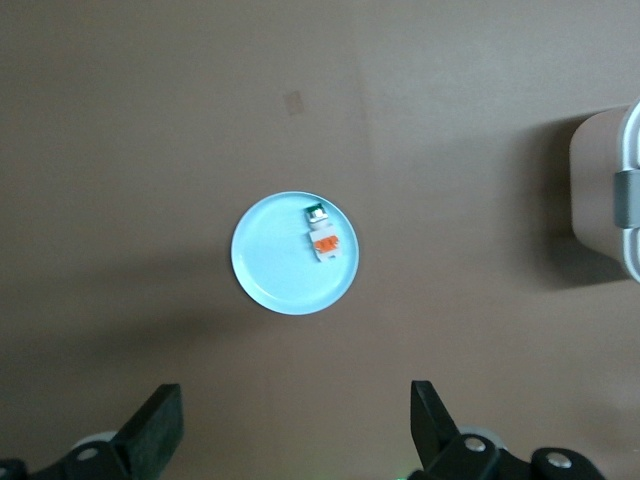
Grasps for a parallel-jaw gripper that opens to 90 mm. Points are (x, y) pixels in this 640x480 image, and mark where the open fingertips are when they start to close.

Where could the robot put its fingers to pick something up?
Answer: [[307, 246], [361, 229]]

